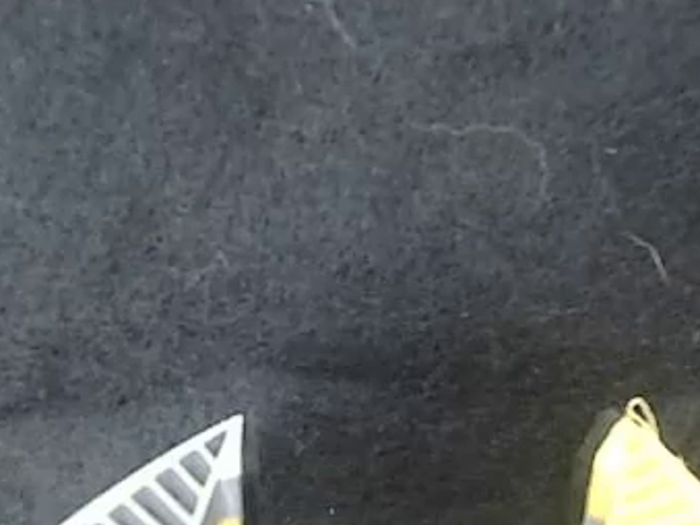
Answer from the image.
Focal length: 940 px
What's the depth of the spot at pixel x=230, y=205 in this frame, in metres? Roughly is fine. It's roughly 0.12 metres from the lens.
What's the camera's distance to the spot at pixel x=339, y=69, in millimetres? Somewhere near 115 millimetres.
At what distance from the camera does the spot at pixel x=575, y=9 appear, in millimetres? It's roughly 113 millimetres from the lens.
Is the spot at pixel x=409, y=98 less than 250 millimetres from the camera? Yes.
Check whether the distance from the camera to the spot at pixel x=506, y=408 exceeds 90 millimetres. Yes.
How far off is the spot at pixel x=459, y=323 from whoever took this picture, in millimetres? The camera is 124 millimetres from the spot at pixel x=459, y=323.
